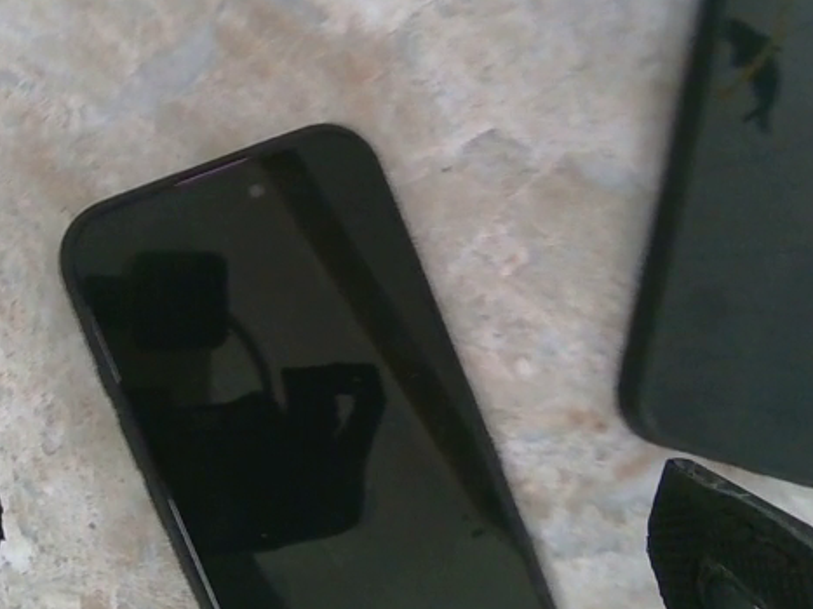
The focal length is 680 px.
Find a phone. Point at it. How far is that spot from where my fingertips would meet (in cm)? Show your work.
Where the fingertips would meet: at (324, 500), depth: about 9.6 cm
Phone: at (256, 307), depth: about 14.8 cm
Forward = object depth - fingertip depth = 14.8 - 9.6 = 5.2 cm
Right of the fingertips: about -1.4 cm
Down from the fingertips: about -2.4 cm
Total distance = sqrt(forward^2 + right^2 + down^2) = sqrt(5.2^2 + (-1.4)^2 + (-2.4)^2) = 5.9 cm
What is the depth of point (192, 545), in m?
0.142
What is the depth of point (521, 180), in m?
0.177
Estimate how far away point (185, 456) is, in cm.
14.3
